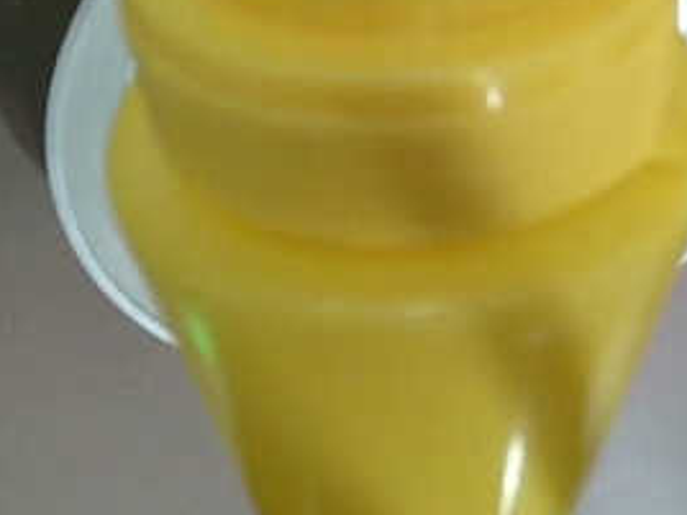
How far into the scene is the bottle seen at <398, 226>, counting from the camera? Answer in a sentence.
I'd say 15 cm.

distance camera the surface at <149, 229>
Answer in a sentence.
It's roughly 17 cm from the lens.

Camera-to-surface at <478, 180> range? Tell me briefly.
Depth: 15 cm.

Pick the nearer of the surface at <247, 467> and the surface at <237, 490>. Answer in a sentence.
The surface at <247, 467> is closest.

